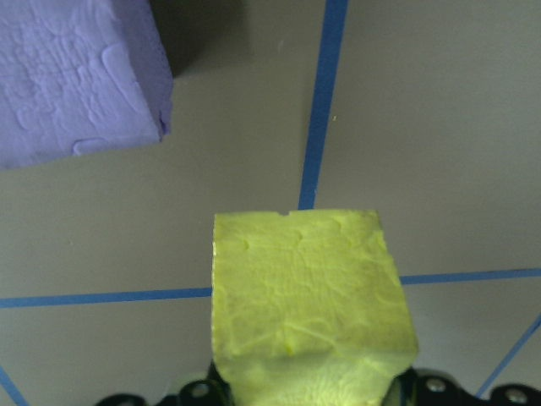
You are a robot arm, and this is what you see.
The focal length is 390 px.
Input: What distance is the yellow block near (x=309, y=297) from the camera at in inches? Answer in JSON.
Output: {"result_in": 4.5}
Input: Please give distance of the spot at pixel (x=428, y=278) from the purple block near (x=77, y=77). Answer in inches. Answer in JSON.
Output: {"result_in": 10.9}
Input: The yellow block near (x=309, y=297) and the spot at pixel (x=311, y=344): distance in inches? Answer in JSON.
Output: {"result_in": 0.6}
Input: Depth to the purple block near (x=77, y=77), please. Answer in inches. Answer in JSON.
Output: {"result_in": 4.8}
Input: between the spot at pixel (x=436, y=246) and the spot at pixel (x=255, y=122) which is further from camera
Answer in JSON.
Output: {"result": "spot at pixel (x=436, y=246)"}
